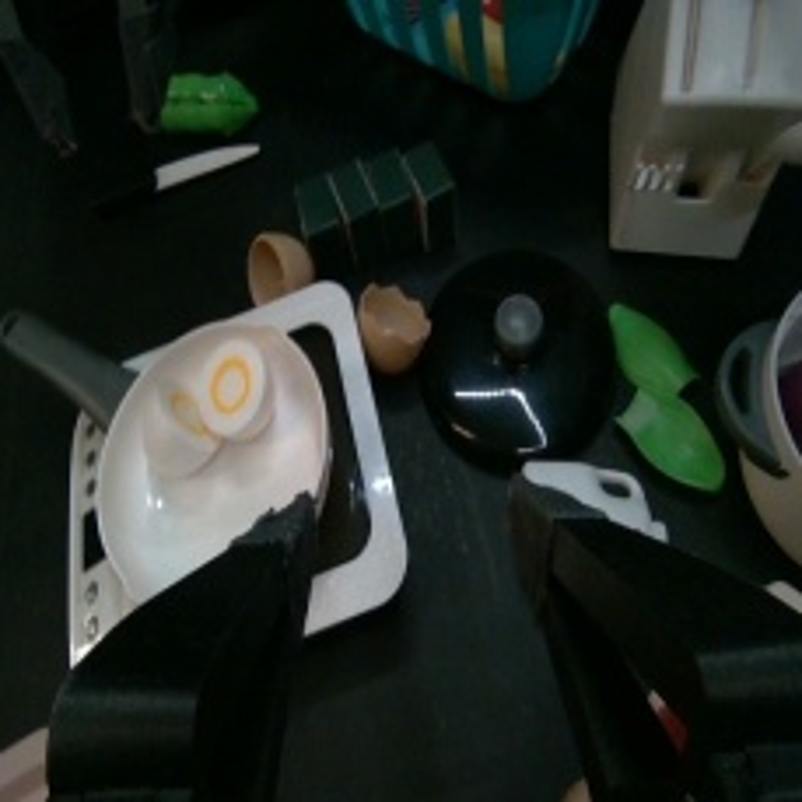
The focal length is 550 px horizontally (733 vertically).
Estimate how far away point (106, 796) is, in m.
0.070
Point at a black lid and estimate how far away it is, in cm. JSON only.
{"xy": [509, 369], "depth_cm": 29.9}
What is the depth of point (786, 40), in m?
0.231
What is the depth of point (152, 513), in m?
0.265
